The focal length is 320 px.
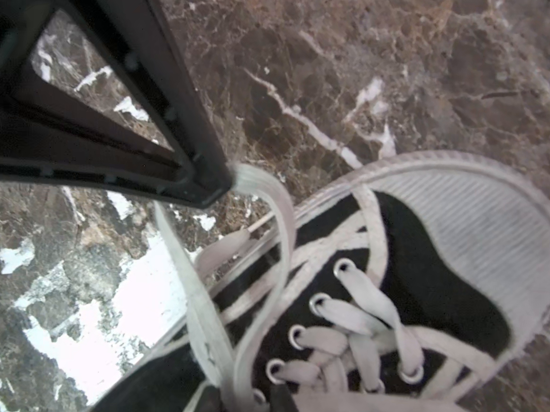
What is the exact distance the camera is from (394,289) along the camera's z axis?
0.122m

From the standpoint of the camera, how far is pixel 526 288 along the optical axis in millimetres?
122

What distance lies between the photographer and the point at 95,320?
0.535ft

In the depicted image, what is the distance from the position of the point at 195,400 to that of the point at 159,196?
6.0cm

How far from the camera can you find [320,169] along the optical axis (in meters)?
0.171

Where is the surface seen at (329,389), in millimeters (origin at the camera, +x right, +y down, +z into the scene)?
(18, 58, 107)

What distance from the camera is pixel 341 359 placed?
0.112 meters

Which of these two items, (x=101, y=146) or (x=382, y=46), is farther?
(x=382, y=46)

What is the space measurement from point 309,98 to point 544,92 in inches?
4.50

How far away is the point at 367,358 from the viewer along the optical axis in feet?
0.371

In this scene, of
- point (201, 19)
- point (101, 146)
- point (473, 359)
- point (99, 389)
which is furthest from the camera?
point (201, 19)

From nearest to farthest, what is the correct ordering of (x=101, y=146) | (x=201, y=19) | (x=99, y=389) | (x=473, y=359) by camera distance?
(x=101, y=146) → (x=473, y=359) → (x=99, y=389) → (x=201, y=19)

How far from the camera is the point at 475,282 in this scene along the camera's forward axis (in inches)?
4.85

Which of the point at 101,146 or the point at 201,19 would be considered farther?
the point at 201,19

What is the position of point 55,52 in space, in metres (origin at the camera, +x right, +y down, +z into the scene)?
(-0.132, -0.086, 0.184)

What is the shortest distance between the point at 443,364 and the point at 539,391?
80 millimetres

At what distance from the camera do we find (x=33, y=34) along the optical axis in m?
0.062

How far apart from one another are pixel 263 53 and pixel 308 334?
14.0 centimetres

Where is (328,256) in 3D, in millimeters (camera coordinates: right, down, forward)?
(20, 18, 123)

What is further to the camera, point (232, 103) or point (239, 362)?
point (232, 103)

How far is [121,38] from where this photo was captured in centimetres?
6.0

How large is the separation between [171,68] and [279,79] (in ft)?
0.378

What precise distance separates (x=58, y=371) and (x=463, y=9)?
28.1 centimetres
